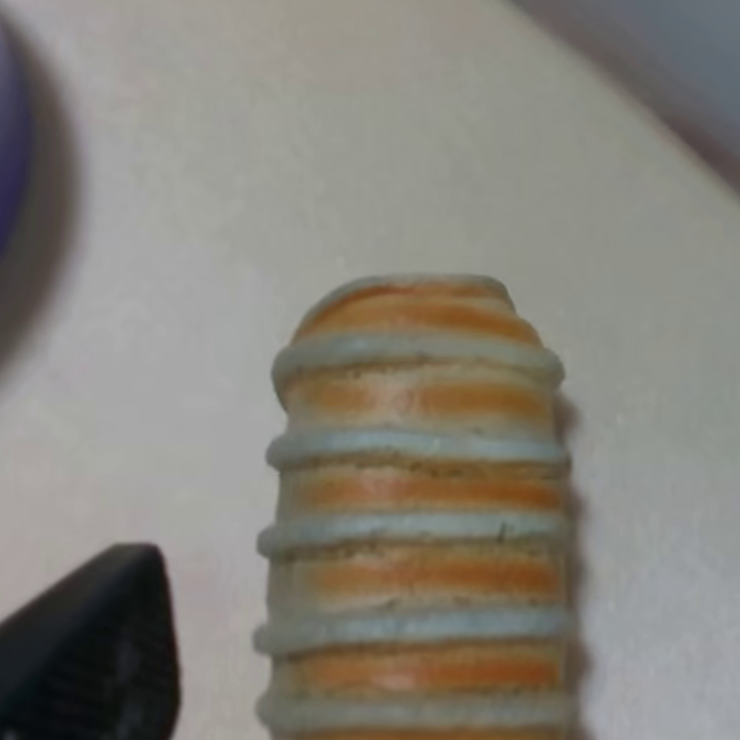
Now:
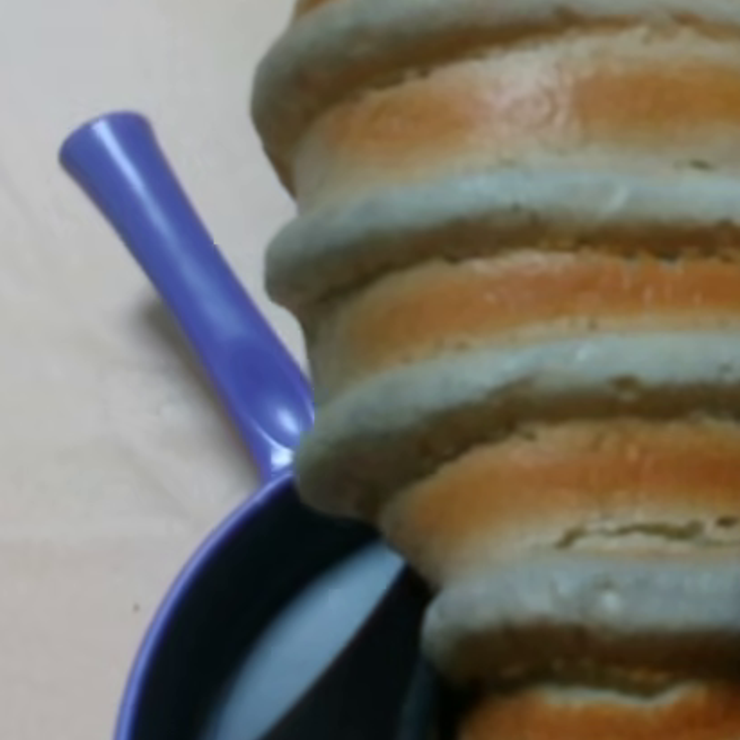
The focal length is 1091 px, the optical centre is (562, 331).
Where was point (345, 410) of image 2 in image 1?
moved
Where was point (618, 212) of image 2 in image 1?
moved
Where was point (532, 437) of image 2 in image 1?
moved
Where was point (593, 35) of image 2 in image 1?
moved
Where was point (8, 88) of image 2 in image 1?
out of view
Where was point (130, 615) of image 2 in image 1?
out of view
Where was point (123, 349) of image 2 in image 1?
out of view
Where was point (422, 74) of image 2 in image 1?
moved
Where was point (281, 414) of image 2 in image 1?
out of view
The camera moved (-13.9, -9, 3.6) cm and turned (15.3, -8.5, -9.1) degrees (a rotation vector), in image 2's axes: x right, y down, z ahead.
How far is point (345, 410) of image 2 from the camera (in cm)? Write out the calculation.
In image 1: it moved, so can't triangulate
Depth ≈ 8.7 cm
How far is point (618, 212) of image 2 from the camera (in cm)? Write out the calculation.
In image 1: it moved, so can't triangulate
Depth ≈ 8.3 cm
